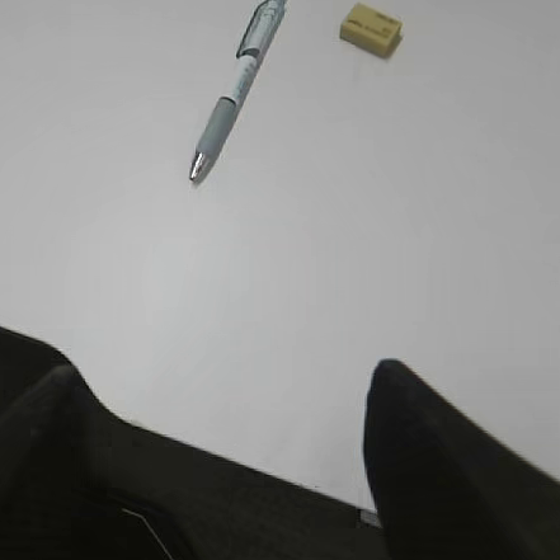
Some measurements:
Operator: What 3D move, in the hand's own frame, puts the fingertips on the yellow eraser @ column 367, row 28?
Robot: right 8.8 centimetres, up 5.6 centimetres, forward 30.1 centimetres
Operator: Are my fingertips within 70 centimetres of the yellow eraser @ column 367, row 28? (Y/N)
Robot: Y
